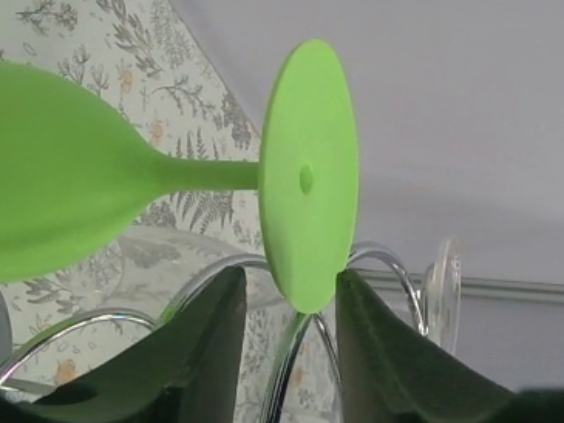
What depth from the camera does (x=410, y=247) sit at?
39.30 inches

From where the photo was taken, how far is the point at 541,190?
28.82 inches

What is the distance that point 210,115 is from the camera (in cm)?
60.5

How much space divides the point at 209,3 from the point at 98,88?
0.152 metres

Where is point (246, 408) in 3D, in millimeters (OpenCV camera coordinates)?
(-42, 232, 713)

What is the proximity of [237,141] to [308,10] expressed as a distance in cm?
18.8

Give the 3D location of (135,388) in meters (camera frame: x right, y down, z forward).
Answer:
(-0.019, 0.022, 0.077)

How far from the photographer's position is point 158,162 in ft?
0.619

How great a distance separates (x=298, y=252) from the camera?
0.525ft

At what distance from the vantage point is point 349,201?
197 millimetres

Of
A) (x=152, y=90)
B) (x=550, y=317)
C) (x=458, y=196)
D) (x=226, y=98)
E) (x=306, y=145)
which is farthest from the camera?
(x=550, y=317)

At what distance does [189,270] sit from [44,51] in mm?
254

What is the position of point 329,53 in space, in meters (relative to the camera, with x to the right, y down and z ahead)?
(0.014, -0.045, 0.169)

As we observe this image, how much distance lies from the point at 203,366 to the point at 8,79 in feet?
0.476

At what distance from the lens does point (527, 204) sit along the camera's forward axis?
0.776 m

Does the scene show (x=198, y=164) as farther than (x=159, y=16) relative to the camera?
No

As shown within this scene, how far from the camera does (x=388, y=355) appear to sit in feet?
0.295

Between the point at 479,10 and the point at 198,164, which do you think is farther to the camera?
the point at 479,10

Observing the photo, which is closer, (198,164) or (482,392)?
(482,392)

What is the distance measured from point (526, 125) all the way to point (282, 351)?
0.526 m

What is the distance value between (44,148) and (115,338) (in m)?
0.325

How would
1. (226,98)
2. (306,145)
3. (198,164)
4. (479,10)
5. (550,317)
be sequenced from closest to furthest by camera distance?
(306,145) → (198,164) → (479,10) → (226,98) → (550,317)

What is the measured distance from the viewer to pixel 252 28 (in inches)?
22.06
